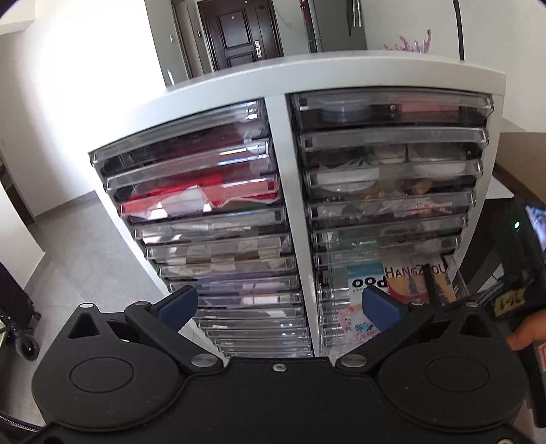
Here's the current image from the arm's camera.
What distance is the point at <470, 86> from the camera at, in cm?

Roughly 18 cm from the viewpoint.

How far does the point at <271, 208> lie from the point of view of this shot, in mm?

The depth is 308 mm.

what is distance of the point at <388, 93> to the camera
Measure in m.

Roughly 0.21 m.

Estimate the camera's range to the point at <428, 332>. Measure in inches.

3 in or so.

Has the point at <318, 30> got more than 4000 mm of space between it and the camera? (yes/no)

No

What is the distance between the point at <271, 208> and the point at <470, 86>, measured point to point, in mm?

Roughly 278 mm in a straight line.

